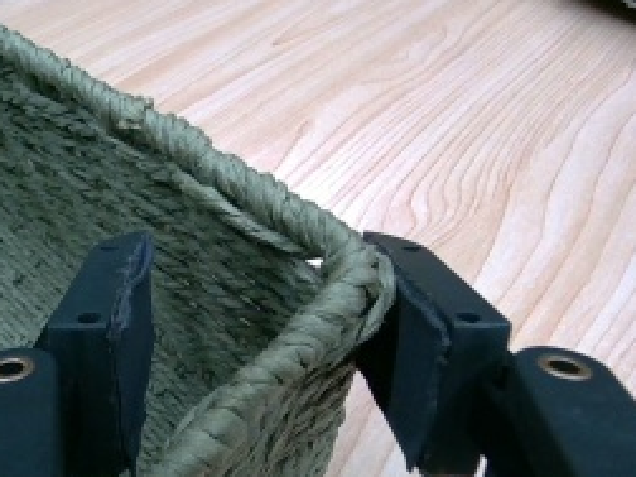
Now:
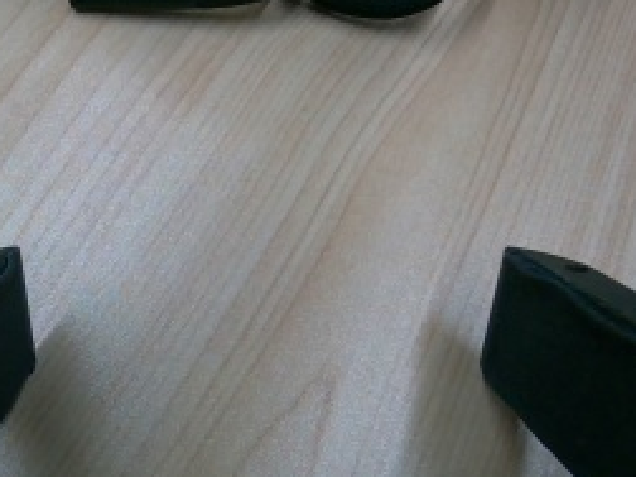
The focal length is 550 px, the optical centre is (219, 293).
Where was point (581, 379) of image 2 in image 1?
on the gripper
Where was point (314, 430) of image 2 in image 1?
out of view
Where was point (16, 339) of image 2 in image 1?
on the gripper
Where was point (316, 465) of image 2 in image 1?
out of view
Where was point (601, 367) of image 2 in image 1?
on the gripper
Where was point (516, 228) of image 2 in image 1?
out of view
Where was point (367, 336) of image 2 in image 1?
out of view
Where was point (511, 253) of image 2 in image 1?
on the gripper
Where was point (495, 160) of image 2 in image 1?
out of view
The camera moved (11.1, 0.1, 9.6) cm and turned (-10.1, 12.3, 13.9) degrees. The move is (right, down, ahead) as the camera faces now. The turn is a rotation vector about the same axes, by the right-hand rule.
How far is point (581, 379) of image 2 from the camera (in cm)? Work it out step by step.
In image 1: it moves with the camera, so can't triangulate
Depth ≈ 7.2 cm
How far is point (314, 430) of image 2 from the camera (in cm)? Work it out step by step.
In image 1: out of view, so can't triangulate
Depth ≈ 9.7 cm
